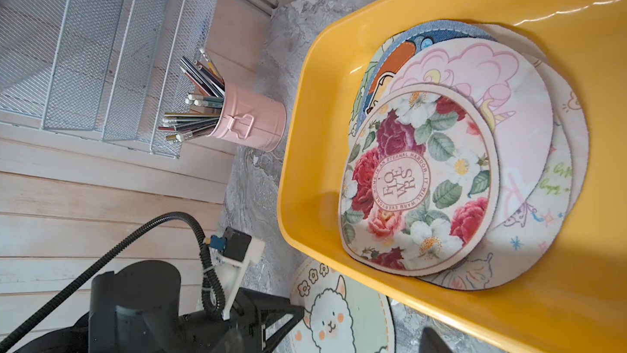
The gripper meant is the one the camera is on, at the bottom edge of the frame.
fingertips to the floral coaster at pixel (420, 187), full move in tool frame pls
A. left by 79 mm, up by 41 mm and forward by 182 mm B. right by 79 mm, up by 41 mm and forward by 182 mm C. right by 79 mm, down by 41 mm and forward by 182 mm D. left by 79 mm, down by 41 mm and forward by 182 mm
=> C. right by 79 mm, down by 41 mm and forward by 182 mm
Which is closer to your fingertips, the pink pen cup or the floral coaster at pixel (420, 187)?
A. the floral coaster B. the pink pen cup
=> A. the floral coaster
